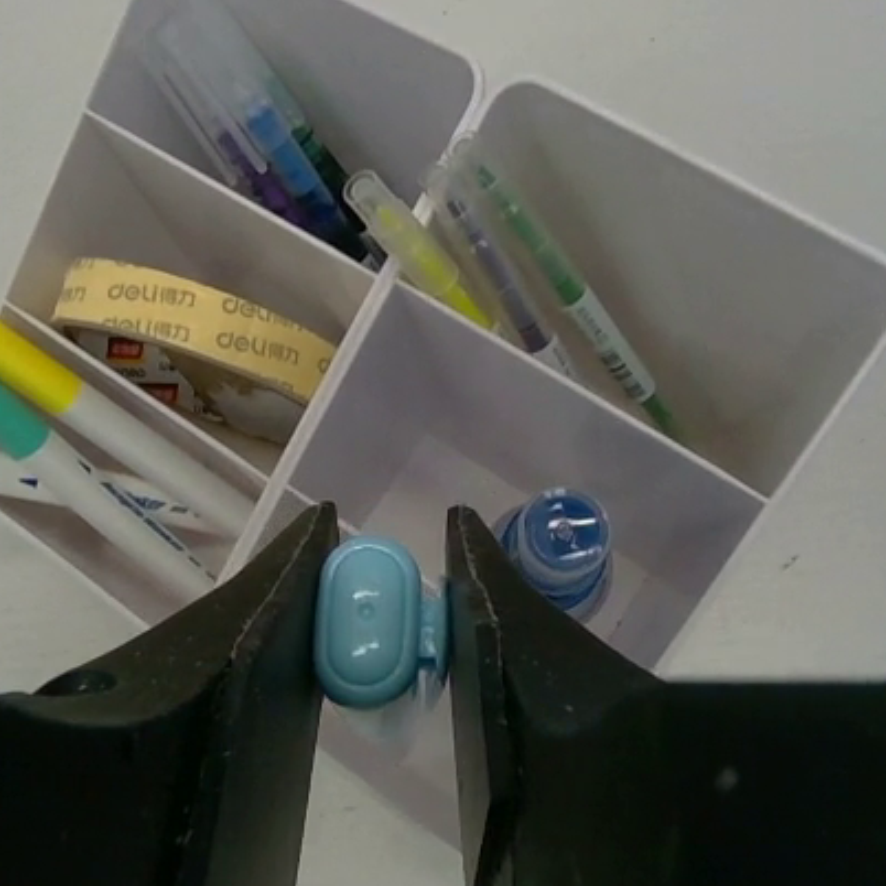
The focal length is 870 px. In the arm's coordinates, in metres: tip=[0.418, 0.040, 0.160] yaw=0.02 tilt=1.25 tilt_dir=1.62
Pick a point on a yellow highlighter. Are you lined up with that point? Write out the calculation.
Yellow highlighter: at (393, 228)
Spot straight below the gripper: (449, 637)
Gap right in the image ≈ -0.001 m
Gap up in the image ≈ 0.066 m
Image right, in the arm's axes = (cos(yaw), sin(yaw)) = (cos(0.02), sin(0.02)) = (1.000, 0.020)
Image up, in the arm's axes = (-sin(yaw), cos(yaw)) = (-0.020, 1.000)
Move = gap right * image right + gap up * image up = -0.001 * (1.000, 0.020) + 0.066 * (-0.020, 1.000) = (-0.002, 0.066) m
Goal = tip + move = (0.418, 0.040) + (-0.002, 0.066) = (0.416, 0.106) m
Length of the move = sqrt((-0.002)^2 + 0.066^2) = 0.066 m
Lined up (within 0.02 m)? 0.066 >= 0.02, so no
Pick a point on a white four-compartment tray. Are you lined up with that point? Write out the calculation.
White four-compartment tray: at (757, 311)
Spot straight below the gripper: (449, 637)
Gap right in the image ≈ 0.078 m
Gap up in the image ≈ 0.056 m
Image right, in the arm's axes = (cos(yaw), sin(yaw)) = (cos(0.02), sin(0.02)) = (1.000, 0.020)
Image up, in the arm's axes = (-sin(yaw), cos(yaw)) = (-0.020, 1.000)
Move = gap right * image right + gap up * image up = 0.078 * (1.000, 0.020) + 0.056 * (-0.020, 1.000) = (0.077, 0.058) m
Goal = tip + move = (0.418, 0.040) + (0.077, 0.058) = (0.495, 0.098) m
Length of the move = sqrt(0.077^2 + 0.058^2) = 0.096 m
Lined up (within 0.02 m)? 0.096 >= 0.02, so no
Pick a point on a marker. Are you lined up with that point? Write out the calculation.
Marker: at (16, 430)
Spot straight below the gripper: (449, 637)
Gap right in the image ≈ -0.108 m
Gap up in the image ≈ 0.042 m
Image right, in the arm's axes = (cos(yaw), sin(yaw)) = (cos(0.02), sin(0.02)) = (1.000, 0.020)
Image up, in the arm's axes = (-sin(yaw), cos(yaw)) = (-0.020, 1.000)
Move = gap right * image right + gap up * image up = -0.108 * (1.000, 0.020) + 0.042 * (-0.020, 1.000) = (-0.109, 0.040) m
Goal = tip + move = (0.418, 0.040) + (-0.109, 0.040) = (0.309, 0.080) m
Length of the move = sqrt((-0.109)^2 + 0.040^2) = 0.116 m
Lined up (within 0.02 m)? 0.116 >= 0.02, so no
